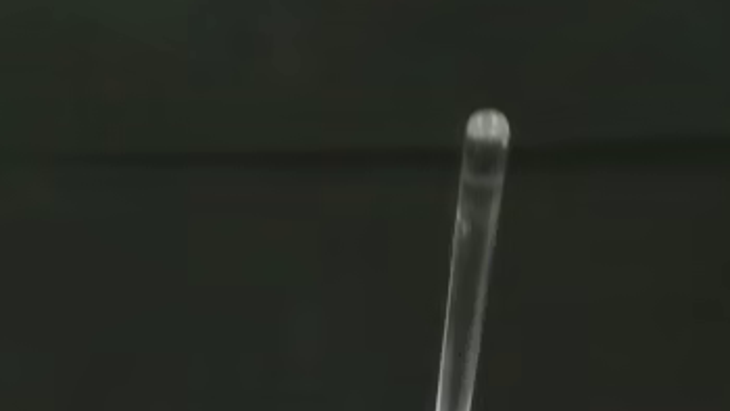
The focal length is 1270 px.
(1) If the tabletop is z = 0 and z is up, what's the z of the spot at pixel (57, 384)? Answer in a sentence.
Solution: Relative to the tabletop, the height of the spot at pixel (57, 384) is 0 millimetres.
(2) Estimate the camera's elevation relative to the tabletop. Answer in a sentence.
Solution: The lens's height over the tabletop is 399 millimetres.
